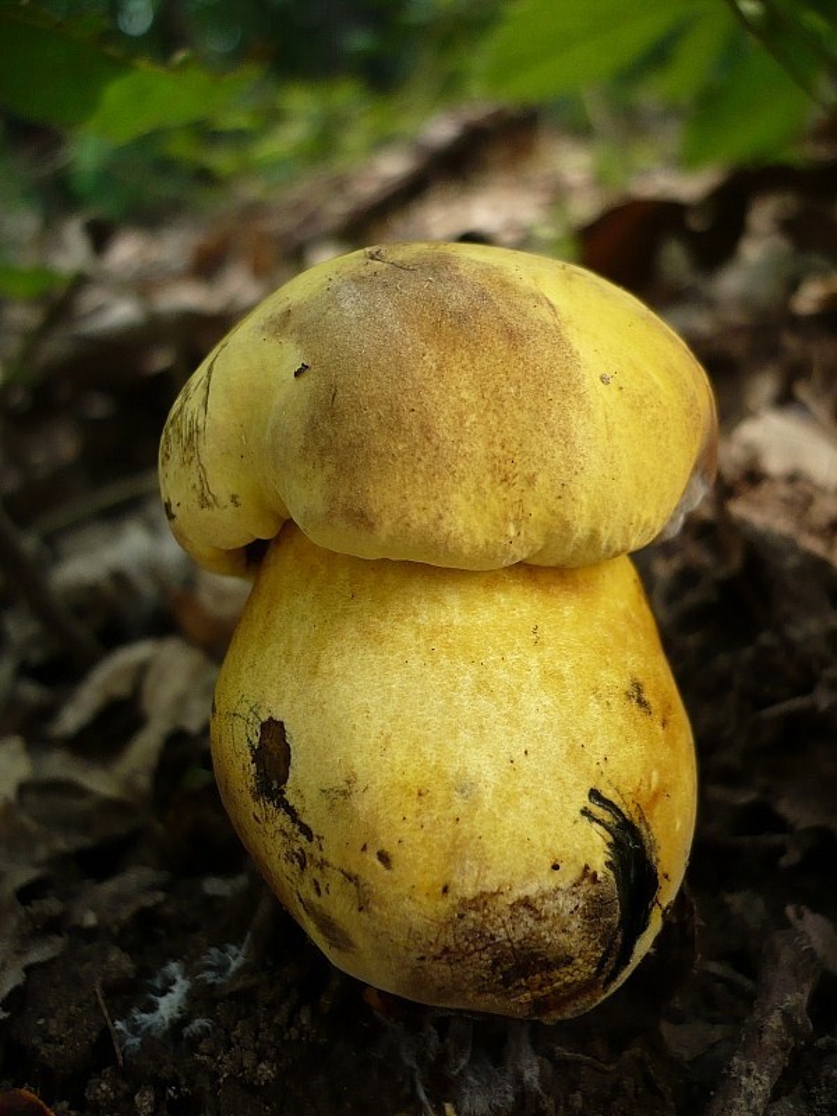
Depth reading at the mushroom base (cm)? The camera is 15.0 centimetres from the mushroom base.
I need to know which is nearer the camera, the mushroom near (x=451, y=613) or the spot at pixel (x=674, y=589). The closer one is the mushroom near (x=451, y=613).
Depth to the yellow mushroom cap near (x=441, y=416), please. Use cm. Depth: 14.9 centimetres.
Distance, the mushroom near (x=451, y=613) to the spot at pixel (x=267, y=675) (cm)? My estimate is 2.7 centimetres.
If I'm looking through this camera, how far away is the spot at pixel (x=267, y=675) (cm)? Roughly 16.4 centimetres.
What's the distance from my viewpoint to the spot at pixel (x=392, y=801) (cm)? Close to 15.0 centimetres.
